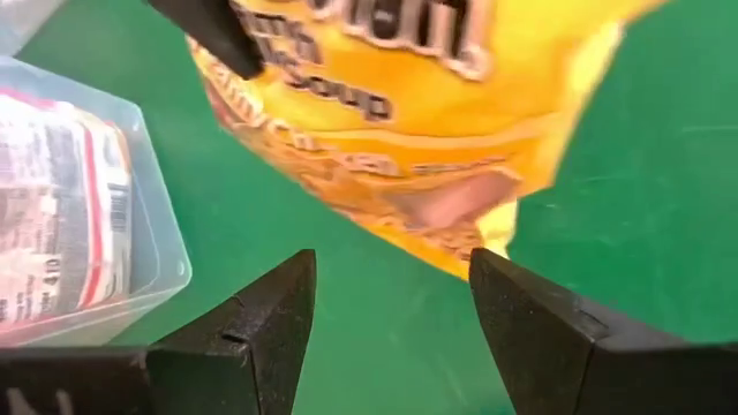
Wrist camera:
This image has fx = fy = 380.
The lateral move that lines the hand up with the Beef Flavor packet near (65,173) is 17.5 cm left.
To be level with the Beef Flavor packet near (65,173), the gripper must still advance 10.0 cm.
